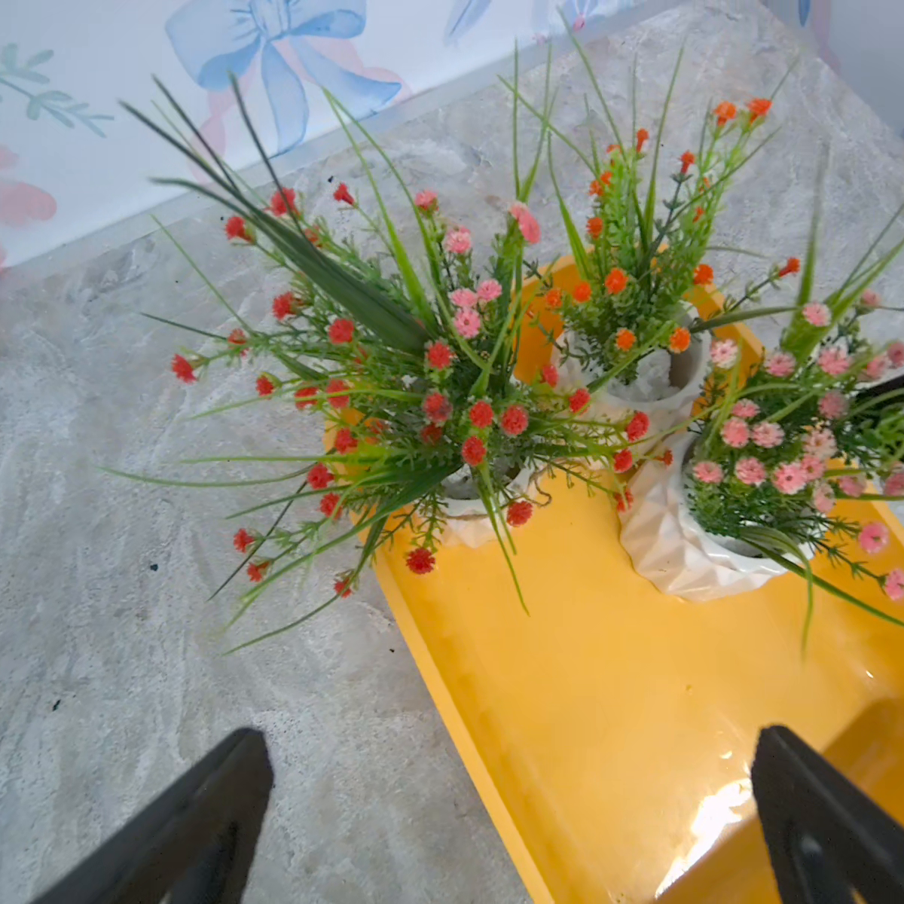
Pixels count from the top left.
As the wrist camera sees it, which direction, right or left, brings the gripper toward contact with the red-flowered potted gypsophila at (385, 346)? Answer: left
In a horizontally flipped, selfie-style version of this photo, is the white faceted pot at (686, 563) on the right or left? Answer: left
